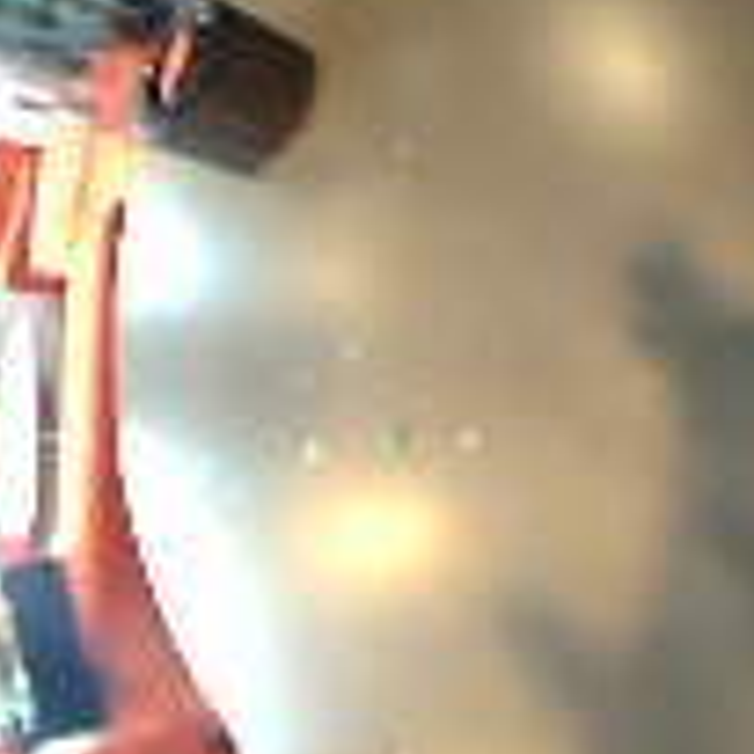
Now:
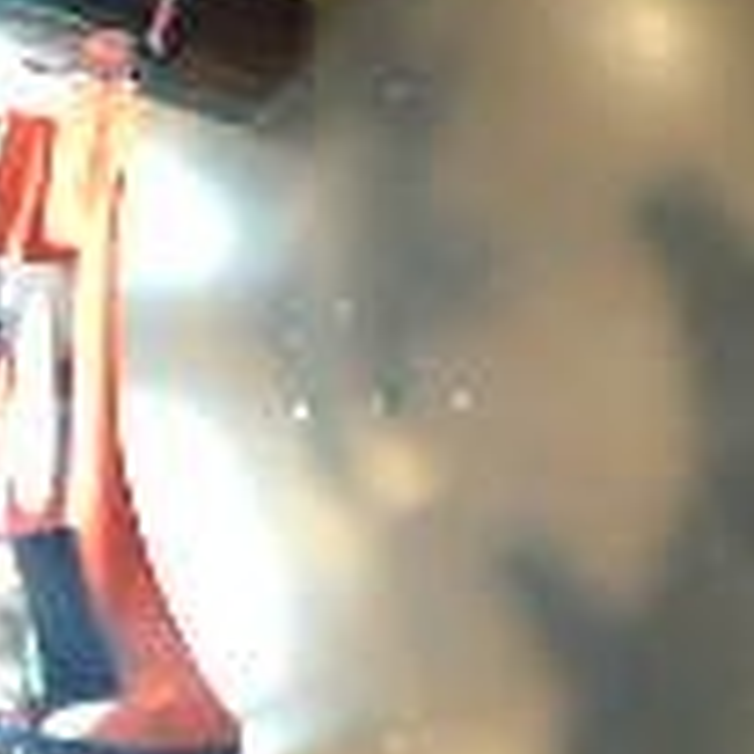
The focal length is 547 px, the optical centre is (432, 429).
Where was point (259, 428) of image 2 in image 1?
[266, 466]
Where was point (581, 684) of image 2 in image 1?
[582, 702]
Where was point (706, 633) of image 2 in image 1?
[695, 651]
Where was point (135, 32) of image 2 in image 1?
[142, 84]
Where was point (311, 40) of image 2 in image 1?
[315, 96]
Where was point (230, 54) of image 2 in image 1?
[236, 109]
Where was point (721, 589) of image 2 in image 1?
[707, 611]
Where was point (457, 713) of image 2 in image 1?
[464, 734]
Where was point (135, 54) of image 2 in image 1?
[143, 107]
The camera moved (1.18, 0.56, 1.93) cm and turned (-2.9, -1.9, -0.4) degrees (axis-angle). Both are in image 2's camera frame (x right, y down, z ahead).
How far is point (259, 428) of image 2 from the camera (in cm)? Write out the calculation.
Match in image 1: (266, 466)
Lens distortion: small
Corrected for the turn = (266, 466) rotated by (2.9, 1.9, 0.4) degrees = (286, 437)
Shift in x = 286 − 259 = 27 px
Pixels from centre = 286 − 432 = -146 px
Depth = (focal length × move right − pixels from centre × move ahead) ÷ shift = (547 × 1.18 − (-146) × 1.93) ÷ 27 = (645.46 − (-281.78)) ÷ 27 = 927.24 ÷ 27 = 34.3 cm
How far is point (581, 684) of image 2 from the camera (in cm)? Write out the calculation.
Match in image 1: (582, 702)
Lens distortion: too large to triangulate
Depth ≈ 21.0 cm
